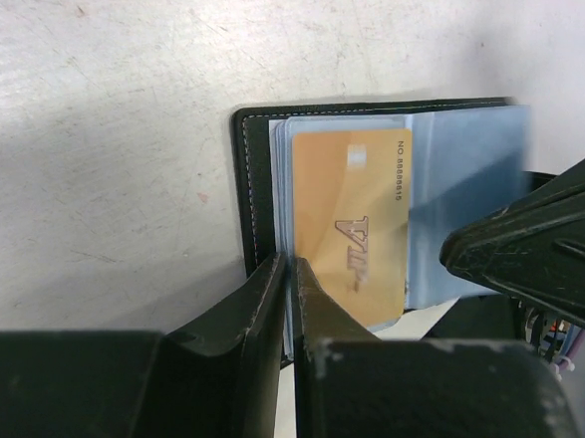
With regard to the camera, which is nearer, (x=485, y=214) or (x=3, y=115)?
(x=3, y=115)

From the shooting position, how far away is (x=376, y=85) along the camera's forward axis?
0.179 metres

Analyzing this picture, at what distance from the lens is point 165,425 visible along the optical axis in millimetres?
42

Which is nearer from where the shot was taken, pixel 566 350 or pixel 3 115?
pixel 3 115

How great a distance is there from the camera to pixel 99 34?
0.108 metres

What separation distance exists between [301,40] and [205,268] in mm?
93

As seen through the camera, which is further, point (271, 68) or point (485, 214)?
point (485, 214)

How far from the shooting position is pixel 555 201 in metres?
0.134

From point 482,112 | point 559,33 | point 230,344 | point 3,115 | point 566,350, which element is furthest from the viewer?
point 566,350

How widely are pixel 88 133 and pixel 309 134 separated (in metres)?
0.073

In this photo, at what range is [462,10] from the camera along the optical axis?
0.704ft

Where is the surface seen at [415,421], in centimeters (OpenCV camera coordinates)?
(0.9, 1.6, 3.0)

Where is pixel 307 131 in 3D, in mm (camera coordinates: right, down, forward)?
(6, -32, 145)

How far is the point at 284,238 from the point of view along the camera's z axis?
0.150 metres

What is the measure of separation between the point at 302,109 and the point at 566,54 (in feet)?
0.949

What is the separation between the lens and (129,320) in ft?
0.405

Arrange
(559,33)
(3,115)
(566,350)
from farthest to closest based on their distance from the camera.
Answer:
(566,350)
(559,33)
(3,115)

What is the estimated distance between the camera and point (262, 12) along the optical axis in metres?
0.138

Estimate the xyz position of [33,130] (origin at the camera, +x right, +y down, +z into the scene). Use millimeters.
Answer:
(-67, -23, 102)

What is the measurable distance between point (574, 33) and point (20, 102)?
39.6 cm

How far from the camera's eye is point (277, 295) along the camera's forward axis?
120 millimetres

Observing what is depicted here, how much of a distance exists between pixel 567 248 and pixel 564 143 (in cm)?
26.2

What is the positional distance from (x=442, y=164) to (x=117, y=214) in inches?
5.40
